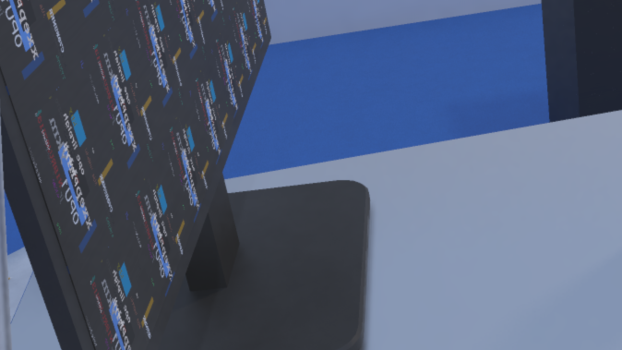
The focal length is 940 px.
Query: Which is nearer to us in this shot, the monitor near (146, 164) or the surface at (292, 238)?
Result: monitor near (146, 164)
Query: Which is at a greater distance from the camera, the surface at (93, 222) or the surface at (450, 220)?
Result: surface at (450, 220)
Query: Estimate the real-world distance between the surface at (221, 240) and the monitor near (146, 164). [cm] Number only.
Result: 17
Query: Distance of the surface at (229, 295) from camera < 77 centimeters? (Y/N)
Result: Y
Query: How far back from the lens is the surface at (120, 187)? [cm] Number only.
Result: 41
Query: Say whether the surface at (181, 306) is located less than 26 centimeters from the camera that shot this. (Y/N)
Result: N
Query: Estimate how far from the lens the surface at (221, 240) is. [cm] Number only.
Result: 61
